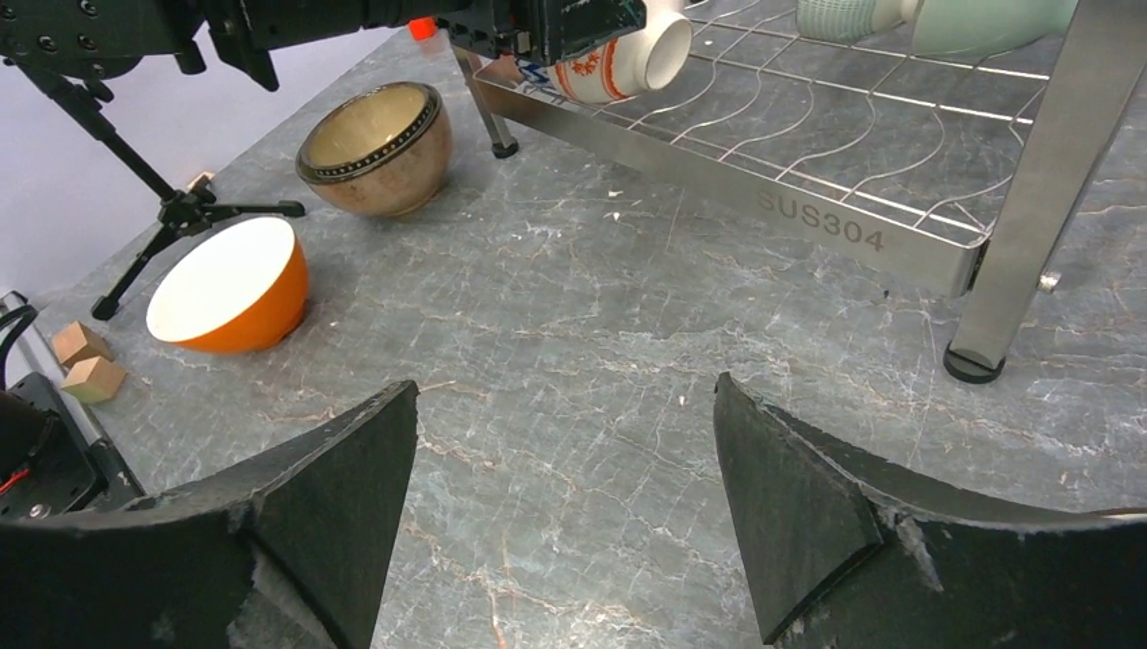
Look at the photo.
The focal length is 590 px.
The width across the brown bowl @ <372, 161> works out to 11.5cm.
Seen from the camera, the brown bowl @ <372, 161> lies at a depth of 42.7cm.
